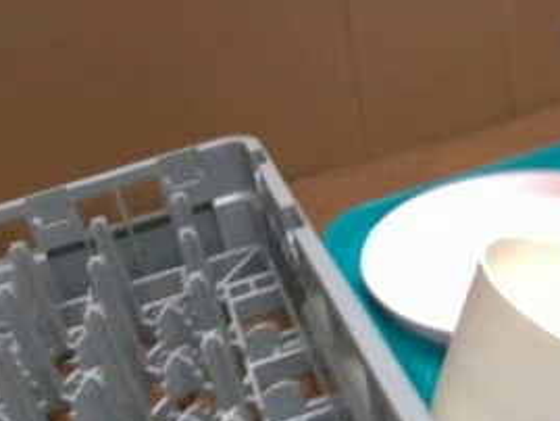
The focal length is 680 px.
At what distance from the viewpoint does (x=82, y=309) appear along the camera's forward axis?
1.577 ft

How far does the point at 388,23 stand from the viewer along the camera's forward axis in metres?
0.595

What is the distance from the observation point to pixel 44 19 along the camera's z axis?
54.0 centimetres

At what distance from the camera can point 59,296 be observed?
0.481 m

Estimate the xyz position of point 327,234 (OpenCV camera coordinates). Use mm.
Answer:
(34, 17, 490)

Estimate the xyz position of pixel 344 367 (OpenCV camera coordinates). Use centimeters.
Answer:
(2.6, 6.4, 27.8)

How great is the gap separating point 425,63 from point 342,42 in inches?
3.23

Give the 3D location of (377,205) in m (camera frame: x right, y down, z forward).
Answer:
(0.071, -0.004, 0.502)

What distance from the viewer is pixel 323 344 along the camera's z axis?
31.5cm

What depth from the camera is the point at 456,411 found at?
27.8 cm

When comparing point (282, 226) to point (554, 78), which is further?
point (554, 78)

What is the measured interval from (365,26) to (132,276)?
29.5 cm

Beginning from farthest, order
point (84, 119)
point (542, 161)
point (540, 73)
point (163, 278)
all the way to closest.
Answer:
point (540, 73)
point (84, 119)
point (542, 161)
point (163, 278)

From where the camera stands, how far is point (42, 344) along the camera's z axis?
414 millimetres

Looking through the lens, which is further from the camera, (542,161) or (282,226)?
(542,161)

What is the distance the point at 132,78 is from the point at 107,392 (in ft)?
1.134

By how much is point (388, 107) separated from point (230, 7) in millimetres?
173

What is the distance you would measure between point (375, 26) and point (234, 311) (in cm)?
30.1

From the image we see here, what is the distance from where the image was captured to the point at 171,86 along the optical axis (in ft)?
1.909

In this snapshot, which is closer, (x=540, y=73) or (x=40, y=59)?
(x=40, y=59)

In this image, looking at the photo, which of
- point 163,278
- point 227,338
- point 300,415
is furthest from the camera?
point 163,278

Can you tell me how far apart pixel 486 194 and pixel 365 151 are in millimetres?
180

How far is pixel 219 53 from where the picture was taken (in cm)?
57.7
